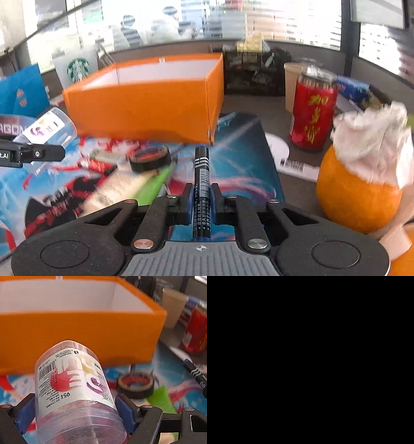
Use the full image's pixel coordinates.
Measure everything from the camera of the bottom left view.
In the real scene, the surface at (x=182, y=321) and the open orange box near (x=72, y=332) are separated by 42.7 centimeters, point to point.
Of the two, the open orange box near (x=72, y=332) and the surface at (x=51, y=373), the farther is the open orange box near (x=72, y=332).
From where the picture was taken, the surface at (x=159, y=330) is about 31.1 centimeters away.
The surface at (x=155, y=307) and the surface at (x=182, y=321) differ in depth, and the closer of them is the surface at (x=155, y=307).
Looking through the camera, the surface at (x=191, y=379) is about 34.6 centimeters away.
